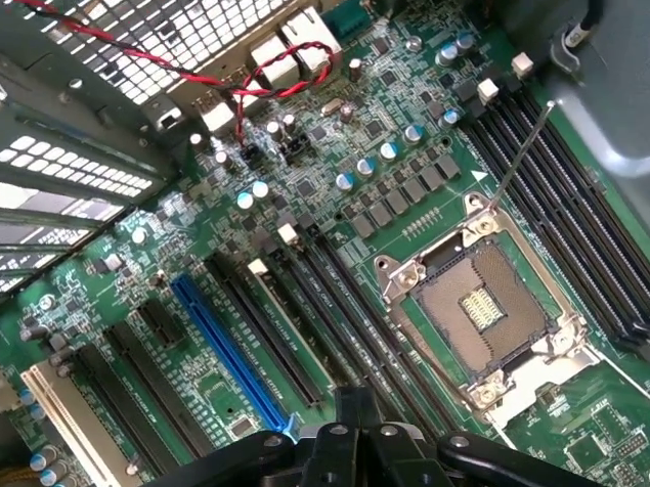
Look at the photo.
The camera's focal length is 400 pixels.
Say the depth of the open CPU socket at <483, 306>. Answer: 20.3cm
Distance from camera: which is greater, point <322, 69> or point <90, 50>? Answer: point <322, 69>
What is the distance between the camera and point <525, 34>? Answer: 19.4cm
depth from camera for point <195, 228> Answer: 20.5cm
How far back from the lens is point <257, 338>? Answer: 19.2cm
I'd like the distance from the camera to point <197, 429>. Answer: 20.1cm
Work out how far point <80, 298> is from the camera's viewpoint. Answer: 20.4cm
